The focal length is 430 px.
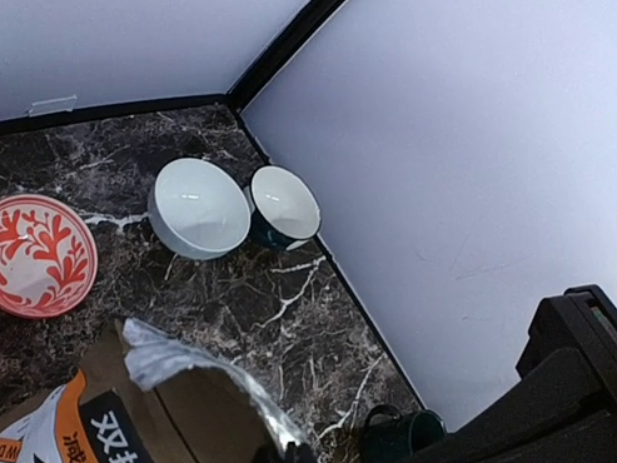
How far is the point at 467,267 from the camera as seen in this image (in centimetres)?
61.2

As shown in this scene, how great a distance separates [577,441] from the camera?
0.286ft

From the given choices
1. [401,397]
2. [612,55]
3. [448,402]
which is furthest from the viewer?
[448,402]

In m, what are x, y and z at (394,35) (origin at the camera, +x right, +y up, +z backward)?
(0.129, 0.284, -0.575)

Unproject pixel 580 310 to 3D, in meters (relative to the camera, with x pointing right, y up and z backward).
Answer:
(0.092, -0.026, -0.124)

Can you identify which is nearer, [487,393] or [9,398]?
[9,398]

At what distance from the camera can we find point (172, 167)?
448mm

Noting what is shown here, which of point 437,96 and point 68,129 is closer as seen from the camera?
point 68,129

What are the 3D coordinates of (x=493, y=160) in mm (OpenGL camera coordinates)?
(256, 97, -552)

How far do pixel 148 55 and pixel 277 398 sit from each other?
0.456m

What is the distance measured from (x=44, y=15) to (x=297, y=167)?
18.74 inches

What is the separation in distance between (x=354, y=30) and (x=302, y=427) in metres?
0.555

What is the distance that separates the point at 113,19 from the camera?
400 millimetres

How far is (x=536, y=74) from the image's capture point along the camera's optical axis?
488 millimetres

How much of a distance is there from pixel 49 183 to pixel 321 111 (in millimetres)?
427

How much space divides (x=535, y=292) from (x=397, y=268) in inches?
8.72

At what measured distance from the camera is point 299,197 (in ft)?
1.922

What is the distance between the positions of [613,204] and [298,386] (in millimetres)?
474

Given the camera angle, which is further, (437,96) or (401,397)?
(401,397)

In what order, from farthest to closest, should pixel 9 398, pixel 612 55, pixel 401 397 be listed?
pixel 401 397 → pixel 612 55 → pixel 9 398

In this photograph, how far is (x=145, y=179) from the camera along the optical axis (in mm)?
495

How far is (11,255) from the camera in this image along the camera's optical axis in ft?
1.063

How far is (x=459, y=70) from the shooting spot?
1.779ft
